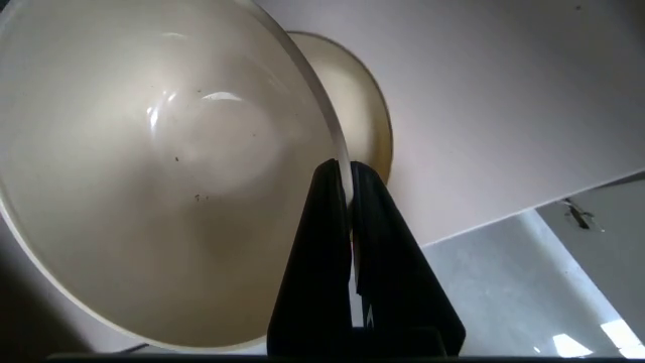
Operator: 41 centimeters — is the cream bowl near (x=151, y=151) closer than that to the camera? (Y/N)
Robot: Y
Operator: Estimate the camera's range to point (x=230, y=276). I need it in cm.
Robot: I'd say 18.4 centimeters.
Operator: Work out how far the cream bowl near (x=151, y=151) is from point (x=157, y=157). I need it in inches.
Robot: It comes to 0.2 inches.
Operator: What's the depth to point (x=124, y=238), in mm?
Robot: It's about 185 millimeters away.
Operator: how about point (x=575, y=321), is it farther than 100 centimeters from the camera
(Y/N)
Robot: N
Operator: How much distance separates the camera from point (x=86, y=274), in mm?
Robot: That's 166 millimeters.
